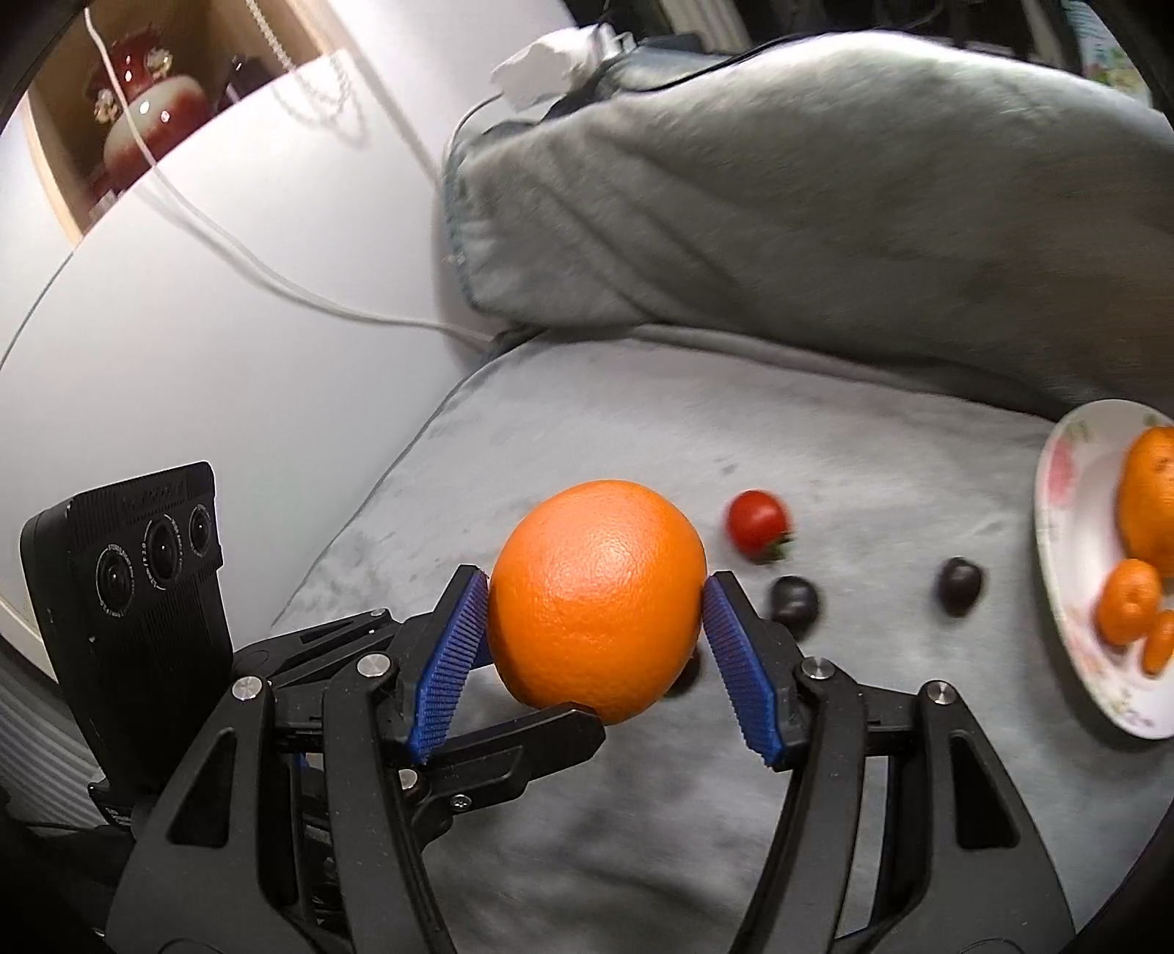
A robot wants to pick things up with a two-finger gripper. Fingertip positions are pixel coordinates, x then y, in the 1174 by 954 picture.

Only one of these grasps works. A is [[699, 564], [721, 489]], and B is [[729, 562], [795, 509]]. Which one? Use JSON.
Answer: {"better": "B", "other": "slips"}

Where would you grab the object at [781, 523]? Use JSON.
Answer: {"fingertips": [[707, 543], [809, 519]]}

